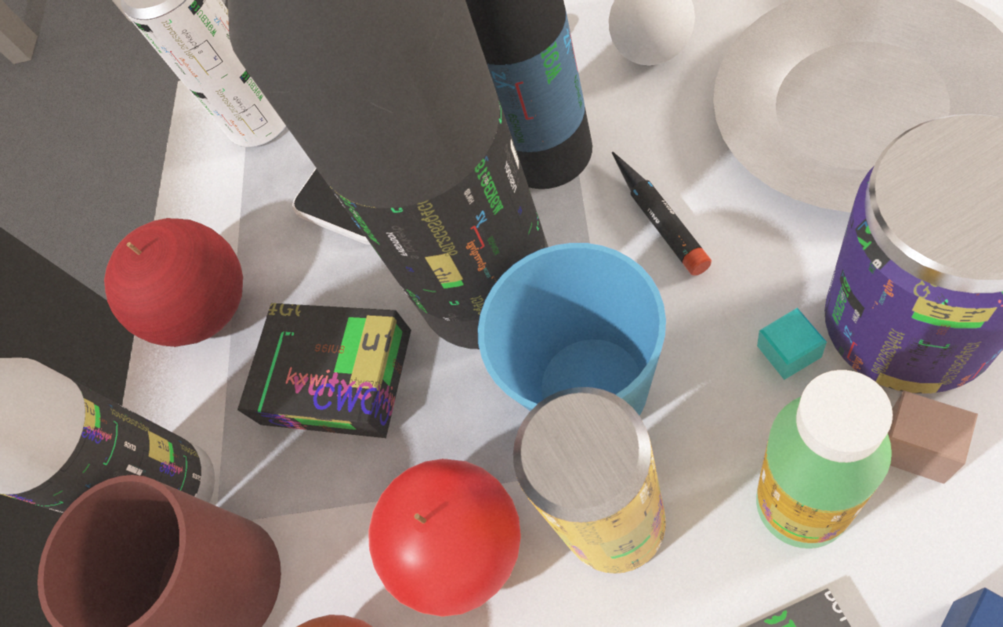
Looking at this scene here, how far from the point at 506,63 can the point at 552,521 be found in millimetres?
238

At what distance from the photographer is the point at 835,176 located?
47.1 cm

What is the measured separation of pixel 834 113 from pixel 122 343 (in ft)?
2.832

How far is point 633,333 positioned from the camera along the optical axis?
0.434 meters

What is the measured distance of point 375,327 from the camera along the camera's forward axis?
1.546 feet

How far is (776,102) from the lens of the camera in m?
0.508

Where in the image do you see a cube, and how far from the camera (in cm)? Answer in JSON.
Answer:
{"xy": [791, 343], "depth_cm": 41.8}

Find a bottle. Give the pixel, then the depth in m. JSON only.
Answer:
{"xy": [824, 458], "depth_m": 0.293}

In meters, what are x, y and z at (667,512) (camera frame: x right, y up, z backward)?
(0.086, -0.103, -0.418)

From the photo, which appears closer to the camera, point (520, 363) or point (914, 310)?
point (914, 310)

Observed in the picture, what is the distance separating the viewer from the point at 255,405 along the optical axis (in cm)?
46.6

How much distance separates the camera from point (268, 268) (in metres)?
0.546

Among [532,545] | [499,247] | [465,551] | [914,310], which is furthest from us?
[532,545]

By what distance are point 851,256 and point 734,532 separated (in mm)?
148

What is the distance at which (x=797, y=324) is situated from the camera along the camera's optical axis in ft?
1.382

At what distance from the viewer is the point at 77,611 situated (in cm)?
38.5

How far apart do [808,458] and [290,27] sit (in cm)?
23.9

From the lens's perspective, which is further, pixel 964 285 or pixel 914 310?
pixel 914 310

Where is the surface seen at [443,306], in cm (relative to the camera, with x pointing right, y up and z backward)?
(-3.1, 0.4, -43.4)
